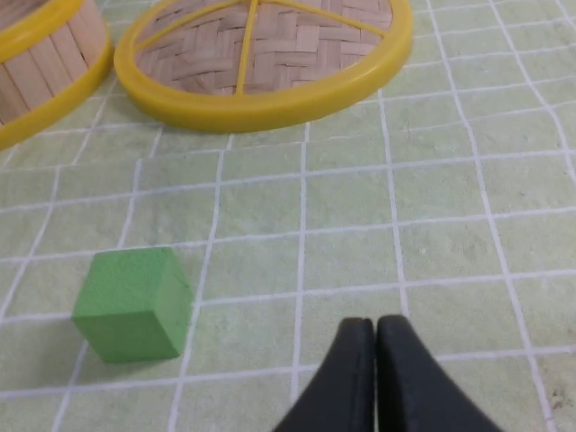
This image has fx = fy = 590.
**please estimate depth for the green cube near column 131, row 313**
Approximately 24 centimetres

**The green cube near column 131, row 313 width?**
Approximately 5 centimetres

